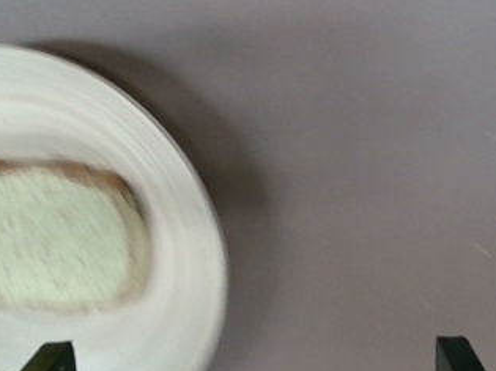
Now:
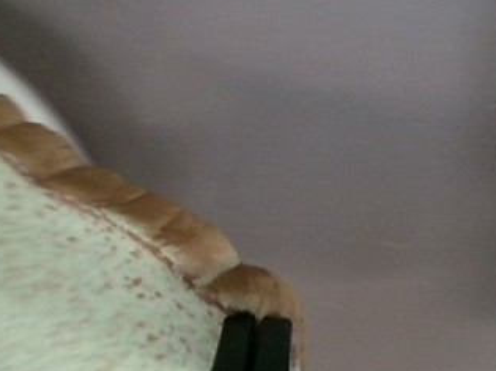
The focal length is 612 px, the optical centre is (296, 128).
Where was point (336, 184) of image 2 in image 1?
[418, 192]
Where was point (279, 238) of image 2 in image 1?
[372, 239]
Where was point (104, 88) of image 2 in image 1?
[223, 116]
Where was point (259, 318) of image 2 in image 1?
on the gripper
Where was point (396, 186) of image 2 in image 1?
[475, 193]
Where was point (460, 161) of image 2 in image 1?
out of view
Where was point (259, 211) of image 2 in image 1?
[352, 215]
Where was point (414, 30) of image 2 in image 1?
[475, 52]
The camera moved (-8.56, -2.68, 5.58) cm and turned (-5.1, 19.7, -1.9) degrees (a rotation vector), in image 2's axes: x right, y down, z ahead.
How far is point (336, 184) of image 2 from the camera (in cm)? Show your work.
Same point in image 1: (418, 192)
Lens distortion: small
Without the rotation = (418, 192) rotated by (5.1, -19.7, 1.9) degrees = (204, 137)
Parallax in x = 204 - 336 = -132 px
Pixels from centre = 204 - 296 = -92 px
Depth = (focal length * move right - pixels from centre * move ahead) / parallax = (612 * (-8.56) - (-92) * 5.58) / (-132) = (-5238.72 - (-513.36)) / (-132) = -4725.36 / (-132) = 35.8 cm
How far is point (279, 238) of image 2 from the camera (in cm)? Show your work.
Same point in image 1: (372, 239)
Lens distortion: small
Without the rotation = (372, 239) rotated by (5.1, -19.7, 1.9) degrees = (156, 183)
Parallax in x = 156 - 279 = -123 px
Pixels from centre = 156 - 296 = -140 px
Depth = (focal length * move right - pixels from centre * move ahead) / parallax = (612 * (-8.56) - (-140) * 5.58) / (-123) = (-5238.72 - (-781.2)) / (-123) = -4457.52 / (-123) = 36.2 cm
